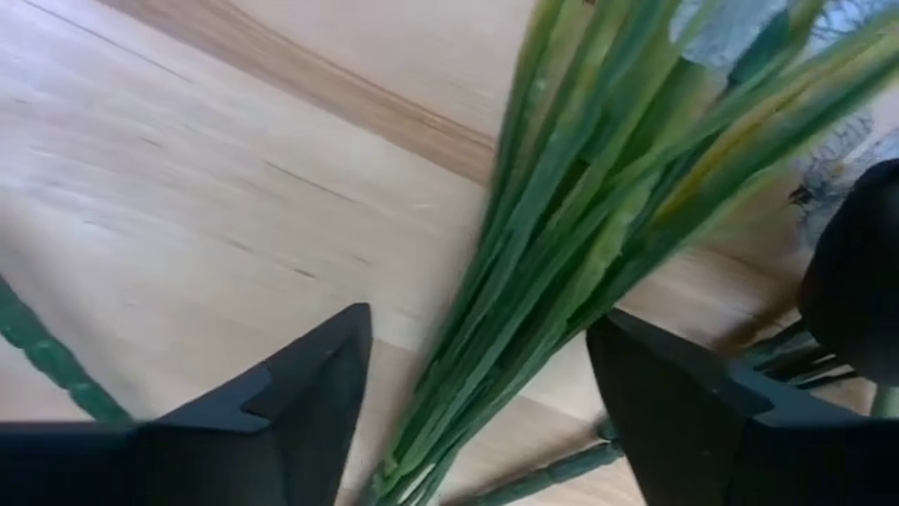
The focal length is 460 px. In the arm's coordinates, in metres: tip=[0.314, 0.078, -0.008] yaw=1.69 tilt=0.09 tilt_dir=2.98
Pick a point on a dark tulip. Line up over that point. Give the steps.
Dark tulip: at (847, 302)
Spot straight below the gripper: (491, 326)
Gap right in the picture ≈ 0.069 m
Gap up in the picture ≈ 0.012 m
Picture right, in the arm's axes = (cos(yaw), sin(yaw)) = (cos(1.69), sin(1.69)) = (-0.119, 0.993)
Picture up, in the arm's axes = (-sin(yaw), cos(yaw)) = (-0.993, -0.119)
Move = gap right * picture right + gap up * picture up = 0.069 * (-0.119, 0.993) + 0.012 * (-0.993, -0.119) = (-0.020, 0.067) m
Target = tip + move = (0.314, 0.078) + (-0.020, 0.067) = (0.294, 0.145) m
Distance to move = sqrt((-0.020)^2 + 0.067^2) = 0.070 m
Lined up already (within 0.02 m)? 0.070 >= 0.02, so no
